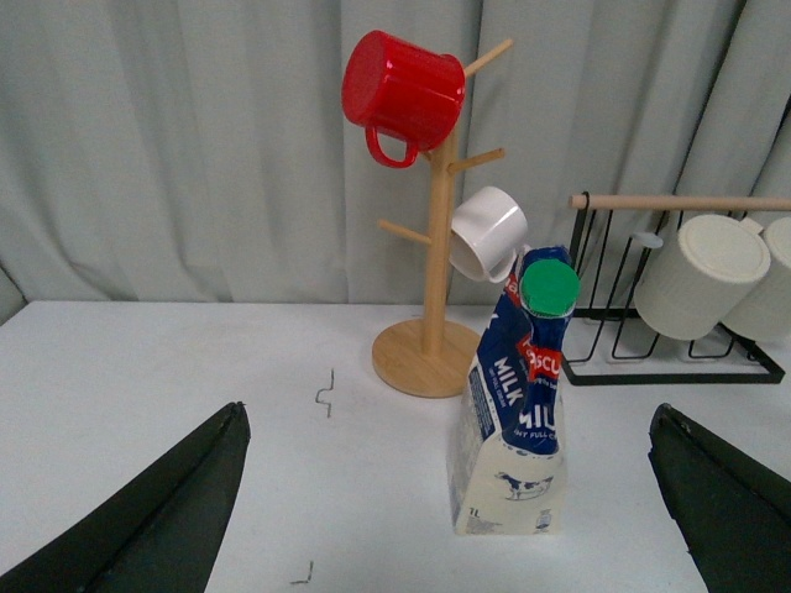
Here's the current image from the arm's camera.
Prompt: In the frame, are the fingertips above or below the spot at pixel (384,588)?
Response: above

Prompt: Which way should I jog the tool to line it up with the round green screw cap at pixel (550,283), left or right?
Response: right

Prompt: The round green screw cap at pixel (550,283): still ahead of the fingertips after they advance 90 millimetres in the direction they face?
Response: yes

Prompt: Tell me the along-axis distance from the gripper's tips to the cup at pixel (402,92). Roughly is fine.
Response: 30 centimetres

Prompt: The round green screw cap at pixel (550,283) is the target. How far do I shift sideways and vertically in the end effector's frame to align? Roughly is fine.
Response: right: 8 centimetres; down: 5 centimetres

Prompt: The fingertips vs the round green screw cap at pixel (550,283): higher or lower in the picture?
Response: lower

